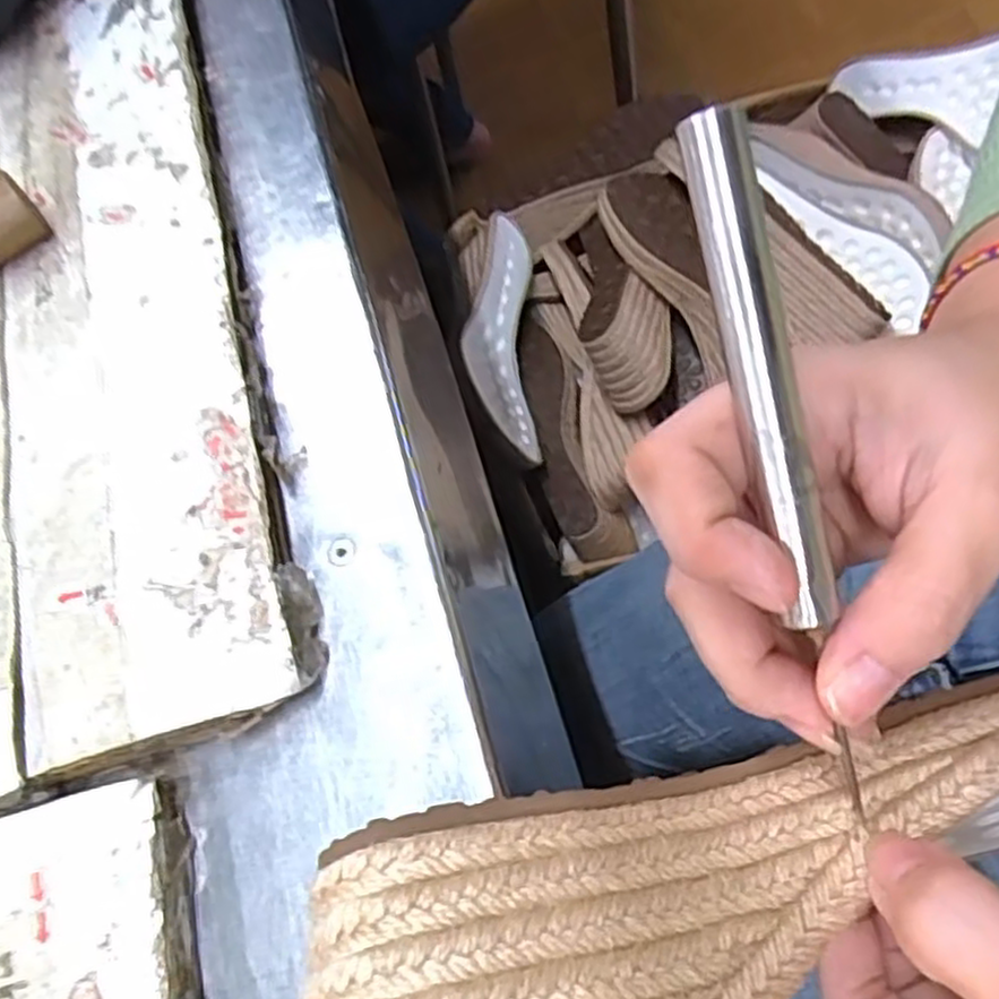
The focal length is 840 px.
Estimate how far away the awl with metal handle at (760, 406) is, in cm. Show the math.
Endpoints: (705, 110), (820, 637)
Actual size ≈ 11.1 cm
Size in pixels = √((820 − 705)² + (637 − 110)²) = 539 px
Depth = focal length × actual size / size in pixels = 840 × 11.1 / 539 = 17.3 cm
